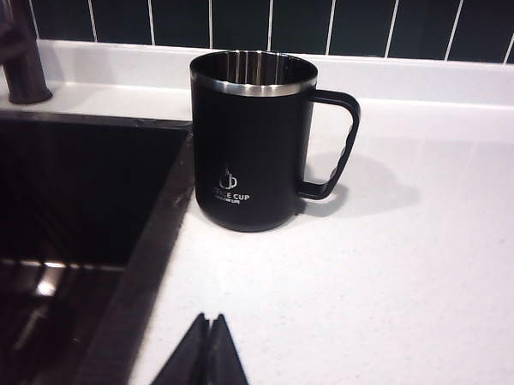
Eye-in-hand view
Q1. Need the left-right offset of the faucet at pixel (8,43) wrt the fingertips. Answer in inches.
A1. Looks like 10.2 inches to the left.

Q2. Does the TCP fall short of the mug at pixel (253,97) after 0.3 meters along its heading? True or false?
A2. False.

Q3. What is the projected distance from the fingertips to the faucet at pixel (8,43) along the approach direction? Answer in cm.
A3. About 36.6 centimeters along the axis.

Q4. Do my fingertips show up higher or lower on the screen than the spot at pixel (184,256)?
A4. The fingertips are lower in the picture.

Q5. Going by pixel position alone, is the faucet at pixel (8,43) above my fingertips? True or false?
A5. True.

